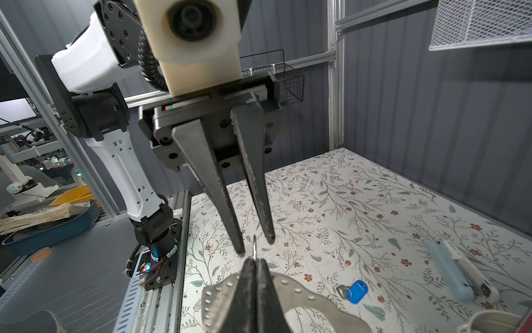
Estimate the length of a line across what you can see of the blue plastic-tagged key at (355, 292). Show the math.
True span ≈ 4.6 cm
Edges: (348, 300), (365, 283)
Apparent span = √((365 − 348)² + (300 − 283)²) = 24 px
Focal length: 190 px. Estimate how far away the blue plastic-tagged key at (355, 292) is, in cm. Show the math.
Distance = focal length × true span ÷ apparent span = 190 × 4.6 ÷ 24 = 36.4 cm
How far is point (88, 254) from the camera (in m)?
0.583
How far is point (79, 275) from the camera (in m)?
0.517
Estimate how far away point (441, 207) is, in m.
0.477
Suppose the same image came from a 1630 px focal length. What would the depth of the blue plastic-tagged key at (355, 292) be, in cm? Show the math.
Distance = focal length × true span ÷ apparent span = 1630 × 4.6 ÷ 24 = 312.4 cm
